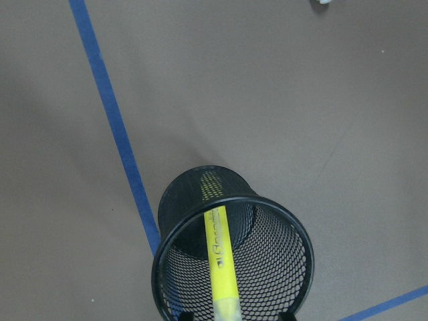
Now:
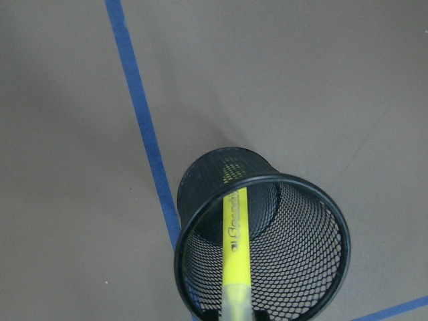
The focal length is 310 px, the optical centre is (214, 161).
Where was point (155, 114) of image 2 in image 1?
[133, 137]
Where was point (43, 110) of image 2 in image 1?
[25, 139]
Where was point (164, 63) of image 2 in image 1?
[140, 91]
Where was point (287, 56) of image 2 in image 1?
[255, 79]
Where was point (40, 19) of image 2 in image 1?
[19, 55]
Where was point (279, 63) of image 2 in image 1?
[247, 85]
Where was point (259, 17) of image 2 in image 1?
[227, 44]
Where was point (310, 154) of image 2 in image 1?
[282, 168]
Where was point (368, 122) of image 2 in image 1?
[334, 135]
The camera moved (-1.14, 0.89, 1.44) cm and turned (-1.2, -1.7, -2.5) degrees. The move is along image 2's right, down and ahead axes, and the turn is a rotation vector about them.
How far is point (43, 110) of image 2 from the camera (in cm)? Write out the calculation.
Same point in image 1: (25, 139)
Lens distortion: small
Corrected for the turn = (25, 139) rotated by (1.2, 1.7, 2.5) degrees = (38, 125)
Shift in y = 125 - 110 = 15 px
Pixels from centre = 125 - 161 = -36 px
Depth = (focal length * move down - pixels from centre * move ahead) / shift = (310 * 0.89 - (-36) * 1.44) / 15 = (275.9 - (-51.84)) / 15 = 327.74 / 15 = 21.8 cm
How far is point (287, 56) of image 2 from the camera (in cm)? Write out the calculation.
Same point in image 1: (255, 79)
Lens distortion: small
Corrected for the turn = (255, 79) rotated by (1.2, 1.7, 2.5) degrees = (268, 74)
Shift in x = 268 - 287 = -19 px
Pixels from centre = 268 - 214 = 54 px
Depth = (focal length * move right - pixels from centre * move ahead) / shift = (310 * (-1.14) - 54 * 1.44) / (-19) = (-353.4 - 77.76) / (-19) = -431.16 / (-19) = 22.7 cm
